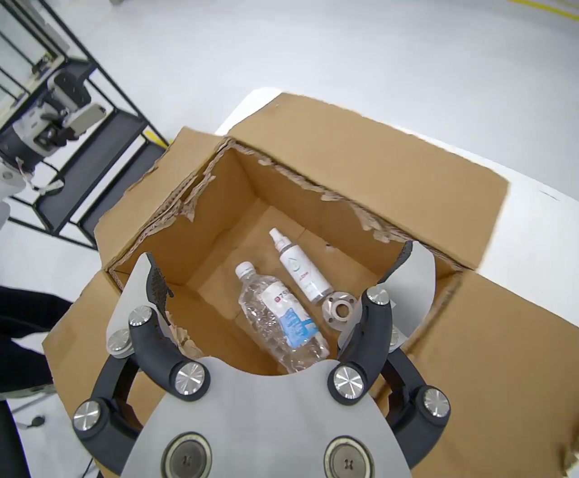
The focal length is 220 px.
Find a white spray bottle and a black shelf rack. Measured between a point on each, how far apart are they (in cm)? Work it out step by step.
White spray bottle: pixel (297, 266), depth ~ 33.5 cm
Black shelf rack: pixel (89, 149), depth ~ 122.5 cm
Gap in the image plane ~ 123.6 cm
Depth gap = 122.5 - 33.5 = 89.0 cm
Straight-line distance = sqrt(gap in the image plane**2 + depth gap**2) = sqrt(123.6**2 + 89.0**2) = 152.3 cm
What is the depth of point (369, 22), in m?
1.560
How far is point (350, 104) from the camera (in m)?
1.321
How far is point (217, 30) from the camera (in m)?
1.973
